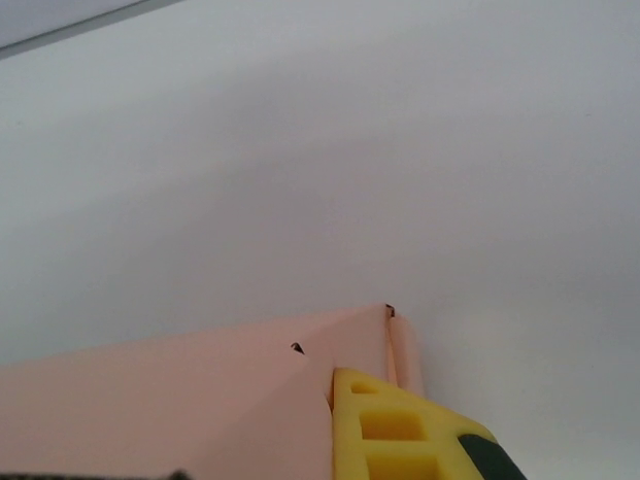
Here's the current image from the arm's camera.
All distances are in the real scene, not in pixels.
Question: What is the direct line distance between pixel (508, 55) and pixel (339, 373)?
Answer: approx. 25.0 centimetres

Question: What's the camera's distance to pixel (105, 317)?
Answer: approx. 25.7 centimetres

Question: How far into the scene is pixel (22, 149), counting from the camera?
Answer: approx. 33.6 centimetres

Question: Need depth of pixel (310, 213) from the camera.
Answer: approx. 24.7 centimetres

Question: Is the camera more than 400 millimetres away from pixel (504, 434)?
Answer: no

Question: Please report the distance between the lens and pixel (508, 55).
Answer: approx. 25.4 centimetres

